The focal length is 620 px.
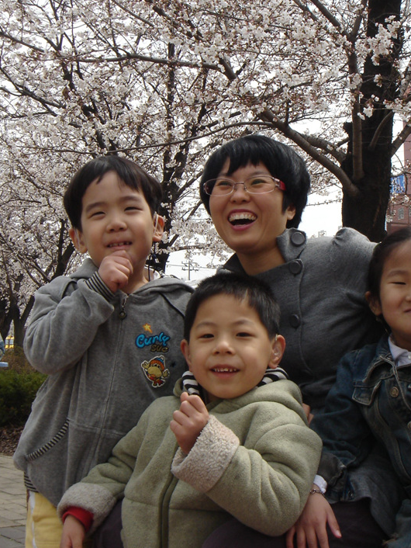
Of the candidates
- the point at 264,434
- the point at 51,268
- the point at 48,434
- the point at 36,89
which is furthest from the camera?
the point at 51,268

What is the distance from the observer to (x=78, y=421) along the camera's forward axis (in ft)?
6.06

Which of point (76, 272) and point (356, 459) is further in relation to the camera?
point (76, 272)

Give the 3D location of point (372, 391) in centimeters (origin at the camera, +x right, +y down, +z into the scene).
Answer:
(44, 31, 163)

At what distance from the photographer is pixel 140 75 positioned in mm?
8314

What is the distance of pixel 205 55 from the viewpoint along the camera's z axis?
5390 mm

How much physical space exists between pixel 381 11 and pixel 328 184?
14.9ft

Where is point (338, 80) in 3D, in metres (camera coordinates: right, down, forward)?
(1.22, -1.77, 5.55)

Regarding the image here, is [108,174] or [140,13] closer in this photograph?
[108,174]

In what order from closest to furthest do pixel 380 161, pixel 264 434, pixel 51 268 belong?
pixel 264 434 → pixel 380 161 → pixel 51 268

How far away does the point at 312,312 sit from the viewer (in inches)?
75.2

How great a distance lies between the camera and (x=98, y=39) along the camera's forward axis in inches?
333

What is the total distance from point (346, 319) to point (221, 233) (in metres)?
0.51

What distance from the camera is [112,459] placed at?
1823 mm

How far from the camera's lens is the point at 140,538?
1.57 m

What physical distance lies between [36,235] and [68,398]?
583 inches

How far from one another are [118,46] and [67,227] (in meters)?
4.96

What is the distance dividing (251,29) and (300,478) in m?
4.54

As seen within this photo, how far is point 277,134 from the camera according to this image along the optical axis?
786cm

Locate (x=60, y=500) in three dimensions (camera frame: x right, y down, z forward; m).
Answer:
(-0.42, 0.65, 1.85)

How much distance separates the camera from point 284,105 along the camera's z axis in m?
5.27

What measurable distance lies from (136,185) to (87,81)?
645cm

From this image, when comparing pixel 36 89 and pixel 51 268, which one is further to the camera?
pixel 51 268
